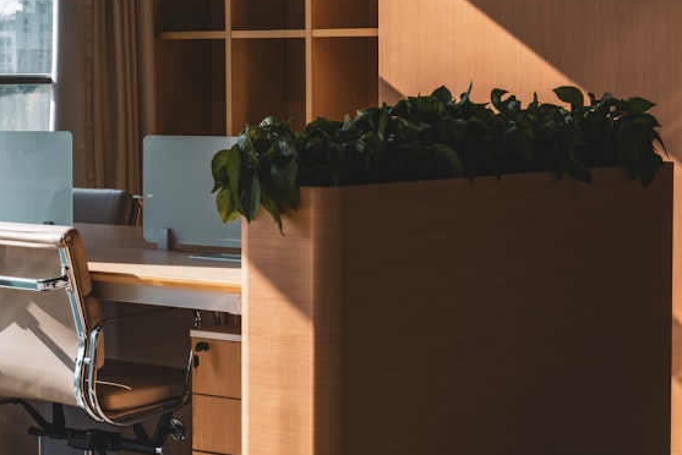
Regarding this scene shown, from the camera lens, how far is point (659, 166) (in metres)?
4.45

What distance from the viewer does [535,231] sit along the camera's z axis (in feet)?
13.5

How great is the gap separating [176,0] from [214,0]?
25 centimetres

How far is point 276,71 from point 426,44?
5.35ft

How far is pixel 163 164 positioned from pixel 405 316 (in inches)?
50.0

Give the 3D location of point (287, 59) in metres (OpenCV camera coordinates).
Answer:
(-0.25, -0.79, 7.51)

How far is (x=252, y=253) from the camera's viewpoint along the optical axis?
146 inches

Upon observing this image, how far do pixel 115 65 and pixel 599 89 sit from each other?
2615 mm

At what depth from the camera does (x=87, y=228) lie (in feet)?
18.4

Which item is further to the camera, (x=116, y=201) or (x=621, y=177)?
(x=116, y=201)

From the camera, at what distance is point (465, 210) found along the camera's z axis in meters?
3.91

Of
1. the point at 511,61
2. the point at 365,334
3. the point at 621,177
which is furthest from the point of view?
the point at 511,61

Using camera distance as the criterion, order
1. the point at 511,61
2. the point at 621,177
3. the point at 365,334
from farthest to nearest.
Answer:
the point at 511,61, the point at 621,177, the point at 365,334

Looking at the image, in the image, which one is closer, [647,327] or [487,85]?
[647,327]

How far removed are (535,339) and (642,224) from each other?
531 mm

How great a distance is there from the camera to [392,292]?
373 centimetres

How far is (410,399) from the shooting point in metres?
3.81

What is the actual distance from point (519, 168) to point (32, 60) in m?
3.61

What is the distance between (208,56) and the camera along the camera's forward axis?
25.5 feet

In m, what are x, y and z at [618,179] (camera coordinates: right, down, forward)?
(0.75, -0.13, 4.36)

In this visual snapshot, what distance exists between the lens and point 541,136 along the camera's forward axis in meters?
4.13

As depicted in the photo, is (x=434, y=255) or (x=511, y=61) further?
(x=511, y=61)

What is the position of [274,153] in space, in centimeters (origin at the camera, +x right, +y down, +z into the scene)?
(-15, -17, 364)
